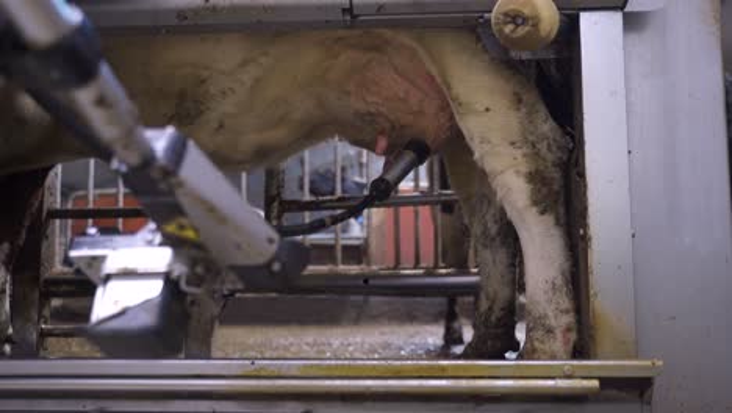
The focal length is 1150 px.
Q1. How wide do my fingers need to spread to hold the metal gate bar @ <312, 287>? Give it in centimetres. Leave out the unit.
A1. 6

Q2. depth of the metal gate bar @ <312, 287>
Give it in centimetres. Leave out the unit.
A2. 422

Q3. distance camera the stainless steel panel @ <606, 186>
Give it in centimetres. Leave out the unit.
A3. 279

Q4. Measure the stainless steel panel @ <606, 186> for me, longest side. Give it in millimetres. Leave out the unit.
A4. 833

